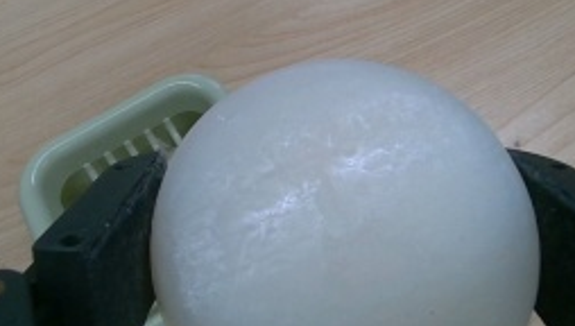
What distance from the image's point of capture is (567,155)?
20.7 cm

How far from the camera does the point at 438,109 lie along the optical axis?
0.262ft

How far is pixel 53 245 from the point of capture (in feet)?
0.218

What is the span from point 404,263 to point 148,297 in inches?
1.73

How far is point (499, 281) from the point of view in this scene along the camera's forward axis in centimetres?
7.3

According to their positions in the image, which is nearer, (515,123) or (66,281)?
(66,281)

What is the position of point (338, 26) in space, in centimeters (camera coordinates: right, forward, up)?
(2.5, 23.8, 6.7)

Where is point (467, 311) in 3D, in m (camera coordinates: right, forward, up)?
(0.026, 0.071, -0.021)

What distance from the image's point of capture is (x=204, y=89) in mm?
188

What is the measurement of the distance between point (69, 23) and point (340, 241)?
0.733 feet

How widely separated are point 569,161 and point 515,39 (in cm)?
6.5

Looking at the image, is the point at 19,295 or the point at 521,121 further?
the point at 521,121

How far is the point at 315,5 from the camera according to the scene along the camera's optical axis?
24.4 cm

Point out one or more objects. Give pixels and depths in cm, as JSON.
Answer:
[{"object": "white ball", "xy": [345, 245], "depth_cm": 7.0}, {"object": "pale green slotted dish", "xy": [109, 148], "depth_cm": 18.8}]

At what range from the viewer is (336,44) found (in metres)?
0.234

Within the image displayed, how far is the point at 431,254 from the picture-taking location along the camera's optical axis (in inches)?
2.76

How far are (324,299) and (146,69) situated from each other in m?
0.188

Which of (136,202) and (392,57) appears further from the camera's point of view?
(392,57)
